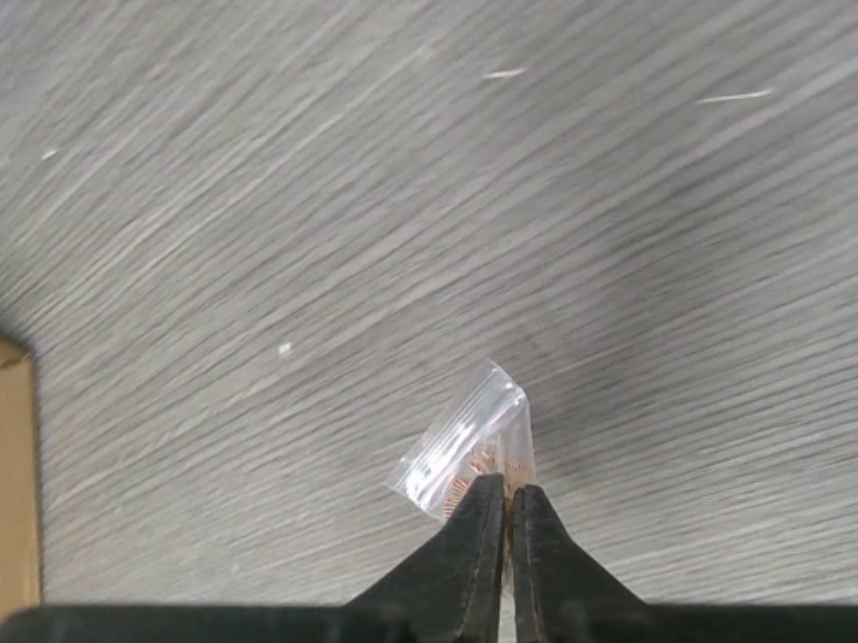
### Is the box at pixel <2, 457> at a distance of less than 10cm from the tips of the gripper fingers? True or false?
False.

